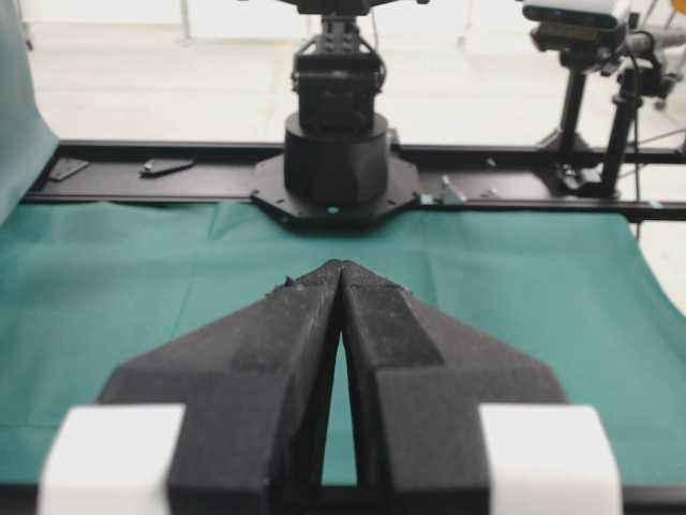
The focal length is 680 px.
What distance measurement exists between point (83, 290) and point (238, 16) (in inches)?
123.37

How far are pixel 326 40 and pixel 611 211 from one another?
0.351 meters

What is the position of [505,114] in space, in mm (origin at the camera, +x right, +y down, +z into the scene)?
(721, -575, 2819)

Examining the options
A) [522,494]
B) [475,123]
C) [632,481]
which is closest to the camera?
[522,494]

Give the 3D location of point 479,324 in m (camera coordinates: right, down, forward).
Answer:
(0.120, 0.057, 0.552)

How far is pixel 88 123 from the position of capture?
257.1cm

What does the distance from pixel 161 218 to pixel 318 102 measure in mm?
190

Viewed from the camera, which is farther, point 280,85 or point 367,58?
point 280,85

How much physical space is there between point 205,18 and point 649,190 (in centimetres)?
303.3

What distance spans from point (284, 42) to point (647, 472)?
3.320m

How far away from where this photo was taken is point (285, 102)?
2.827m

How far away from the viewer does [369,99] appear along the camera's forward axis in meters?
0.626

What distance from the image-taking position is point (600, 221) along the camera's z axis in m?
0.701

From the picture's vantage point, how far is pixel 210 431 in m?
0.056

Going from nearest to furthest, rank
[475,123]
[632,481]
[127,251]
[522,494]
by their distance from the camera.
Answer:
[522,494] < [632,481] < [127,251] < [475,123]

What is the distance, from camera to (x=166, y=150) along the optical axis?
0.792 meters

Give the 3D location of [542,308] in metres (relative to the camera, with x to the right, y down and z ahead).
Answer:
(0.180, 0.047, 0.578)

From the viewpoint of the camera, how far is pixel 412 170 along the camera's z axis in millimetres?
753

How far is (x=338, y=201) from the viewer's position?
668 mm

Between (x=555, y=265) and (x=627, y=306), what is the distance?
73mm

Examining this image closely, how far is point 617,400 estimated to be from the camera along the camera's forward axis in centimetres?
49.9

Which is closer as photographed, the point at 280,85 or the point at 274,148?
the point at 274,148

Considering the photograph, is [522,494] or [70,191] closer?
[522,494]
